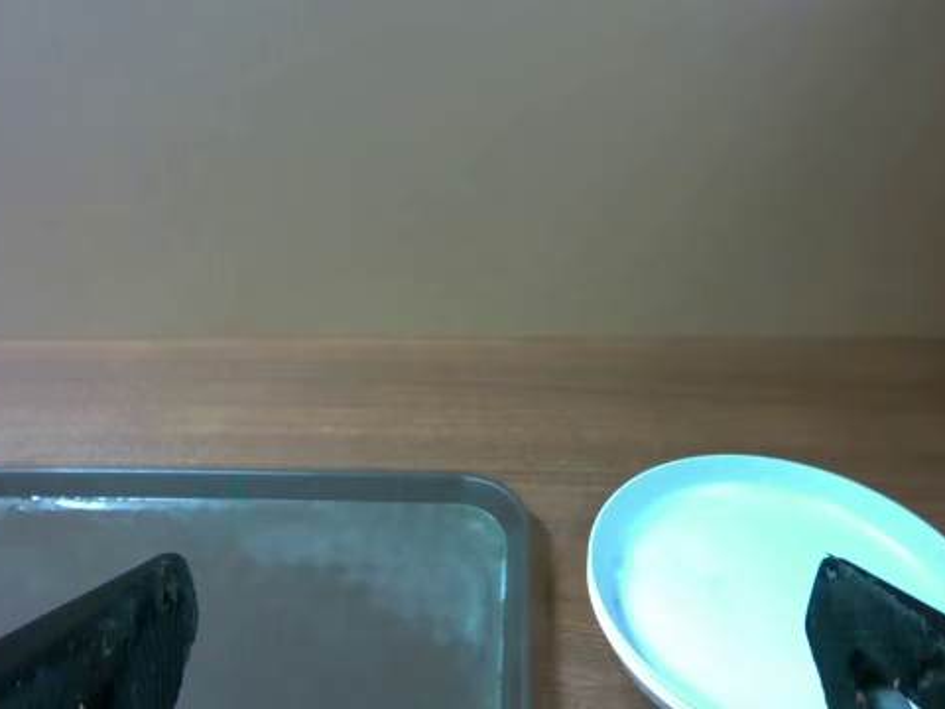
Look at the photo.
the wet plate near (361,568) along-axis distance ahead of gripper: 19.8 cm
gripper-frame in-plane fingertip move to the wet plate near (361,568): left: 7.9 cm, down: 18.3 cm
